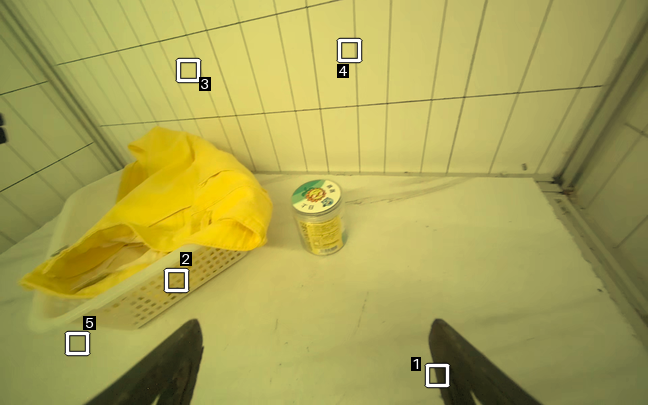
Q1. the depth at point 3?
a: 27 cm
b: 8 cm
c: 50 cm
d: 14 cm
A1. c

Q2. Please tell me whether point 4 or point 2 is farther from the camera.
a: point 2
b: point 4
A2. b

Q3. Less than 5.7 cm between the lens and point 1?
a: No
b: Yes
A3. a

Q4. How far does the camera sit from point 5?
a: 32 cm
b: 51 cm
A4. a

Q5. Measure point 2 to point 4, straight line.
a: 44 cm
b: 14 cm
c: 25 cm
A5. a

